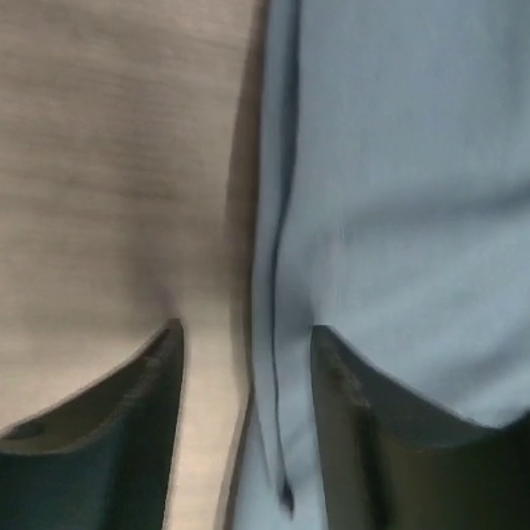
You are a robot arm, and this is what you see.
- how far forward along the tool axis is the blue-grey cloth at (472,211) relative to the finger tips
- Approximately 40 millimeters
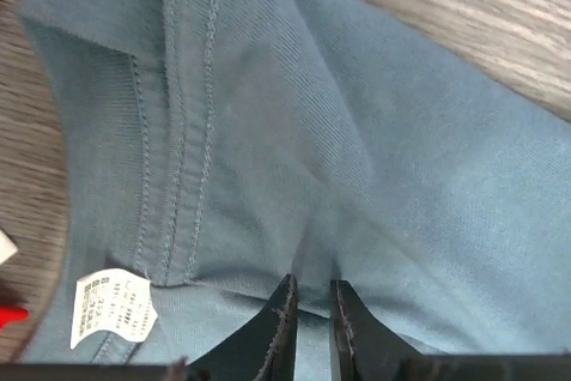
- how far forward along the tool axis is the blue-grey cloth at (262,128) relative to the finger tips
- Approximately 21 millimeters
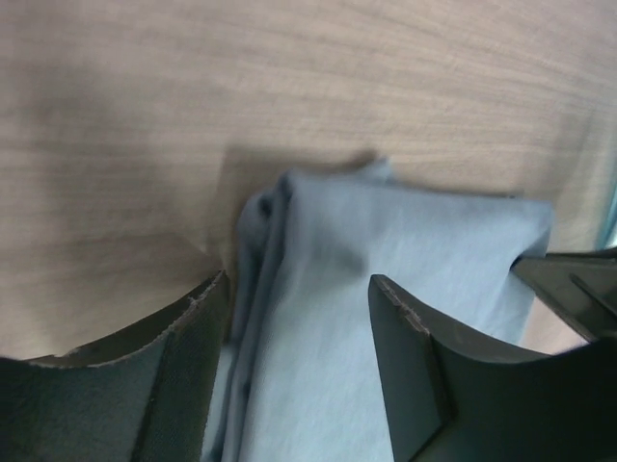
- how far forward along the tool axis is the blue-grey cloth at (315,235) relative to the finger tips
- Approximately 8 millimeters
